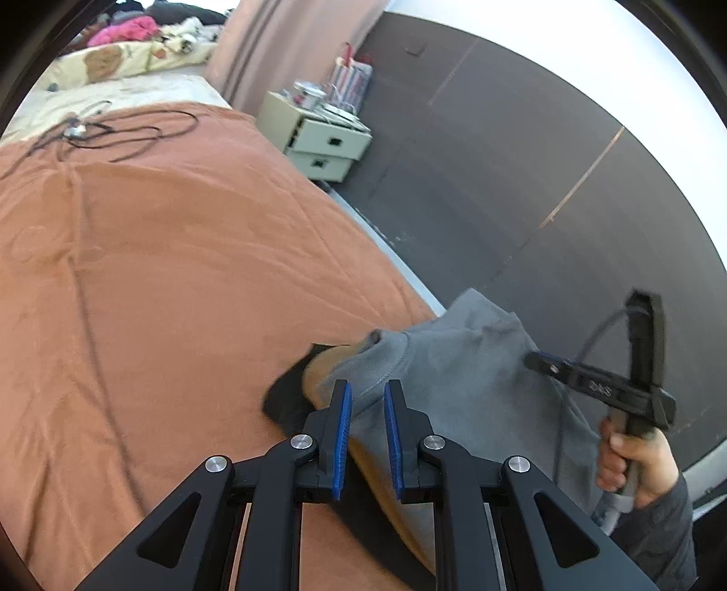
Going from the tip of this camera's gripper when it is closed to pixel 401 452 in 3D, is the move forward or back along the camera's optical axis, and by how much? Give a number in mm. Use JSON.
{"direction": "back", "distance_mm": 54}

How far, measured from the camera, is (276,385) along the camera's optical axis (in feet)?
0.62

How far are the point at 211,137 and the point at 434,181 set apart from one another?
94.0 cm

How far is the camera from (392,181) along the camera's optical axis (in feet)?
3.90

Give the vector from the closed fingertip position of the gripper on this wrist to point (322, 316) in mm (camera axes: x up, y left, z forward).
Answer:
(32, 43, 145)

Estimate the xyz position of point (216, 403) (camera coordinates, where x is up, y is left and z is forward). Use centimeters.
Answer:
(-6.6, 11.1, 17.7)

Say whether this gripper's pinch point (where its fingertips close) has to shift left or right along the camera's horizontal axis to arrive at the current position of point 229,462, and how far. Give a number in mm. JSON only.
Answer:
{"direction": "left", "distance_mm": 39}

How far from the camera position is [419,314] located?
0.34 meters

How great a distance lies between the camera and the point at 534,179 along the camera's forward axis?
804mm

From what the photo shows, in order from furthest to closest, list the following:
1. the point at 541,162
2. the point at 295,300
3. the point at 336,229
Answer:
the point at 541,162 > the point at 336,229 > the point at 295,300

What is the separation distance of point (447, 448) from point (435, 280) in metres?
1.19

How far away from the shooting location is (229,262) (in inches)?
10.07

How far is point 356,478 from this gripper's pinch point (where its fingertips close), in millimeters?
84

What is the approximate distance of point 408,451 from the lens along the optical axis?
0.08 meters

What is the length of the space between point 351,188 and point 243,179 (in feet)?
3.75

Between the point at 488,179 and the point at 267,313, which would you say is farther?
the point at 488,179

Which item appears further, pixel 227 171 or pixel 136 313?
pixel 227 171

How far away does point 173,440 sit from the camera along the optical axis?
0.14 metres

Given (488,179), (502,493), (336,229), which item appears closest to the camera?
(502,493)

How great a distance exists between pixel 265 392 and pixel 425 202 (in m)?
1.12

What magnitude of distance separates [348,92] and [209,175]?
1.16 meters

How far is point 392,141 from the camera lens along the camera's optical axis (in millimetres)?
1116

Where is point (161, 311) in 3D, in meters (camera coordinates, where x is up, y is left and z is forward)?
(0.002, 0.175, 0.192)

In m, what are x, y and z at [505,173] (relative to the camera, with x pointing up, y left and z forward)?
(0.533, -0.528, 0.869)

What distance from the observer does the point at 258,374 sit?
20.8cm

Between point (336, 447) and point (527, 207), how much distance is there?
108.4 centimetres

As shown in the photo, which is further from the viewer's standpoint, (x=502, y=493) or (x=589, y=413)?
(x=589, y=413)
